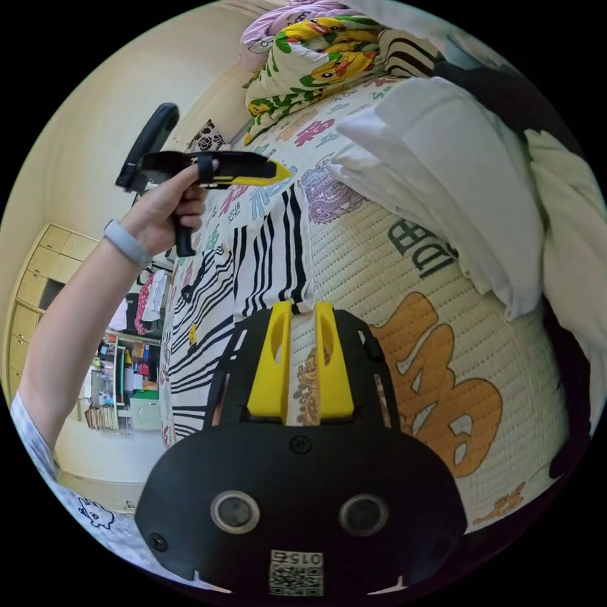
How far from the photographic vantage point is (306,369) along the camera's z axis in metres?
0.175

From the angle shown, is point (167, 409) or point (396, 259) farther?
point (167, 409)

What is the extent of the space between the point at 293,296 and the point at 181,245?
0.163 metres

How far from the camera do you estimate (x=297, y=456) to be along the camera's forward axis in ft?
0.134

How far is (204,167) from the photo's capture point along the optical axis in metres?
0.139

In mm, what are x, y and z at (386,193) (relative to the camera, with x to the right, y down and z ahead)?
(68, -96, 121)

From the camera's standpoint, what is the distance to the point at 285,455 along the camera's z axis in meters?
0.041

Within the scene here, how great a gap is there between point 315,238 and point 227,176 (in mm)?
131

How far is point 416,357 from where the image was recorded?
0.115 metres

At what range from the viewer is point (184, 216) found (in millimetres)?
175

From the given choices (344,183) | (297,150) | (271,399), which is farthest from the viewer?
(297,150)

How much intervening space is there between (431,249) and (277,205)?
260 millimetres

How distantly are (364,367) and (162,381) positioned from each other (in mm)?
1007

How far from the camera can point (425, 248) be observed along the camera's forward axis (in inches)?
5.04

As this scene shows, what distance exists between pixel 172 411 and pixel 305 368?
0.619 m

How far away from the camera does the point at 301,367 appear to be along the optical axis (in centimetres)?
17.9

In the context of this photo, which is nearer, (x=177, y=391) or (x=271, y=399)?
(x=271, y=399)

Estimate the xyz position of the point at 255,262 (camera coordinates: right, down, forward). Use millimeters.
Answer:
(-82, -74, 277)

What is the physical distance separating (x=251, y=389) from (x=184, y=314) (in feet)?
1.905

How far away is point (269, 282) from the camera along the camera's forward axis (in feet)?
0.790

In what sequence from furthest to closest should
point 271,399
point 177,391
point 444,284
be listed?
point 177,391, point 444,284, point 271,399

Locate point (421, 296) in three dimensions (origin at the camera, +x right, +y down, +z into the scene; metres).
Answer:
(0.092, -0.009, 0.123)
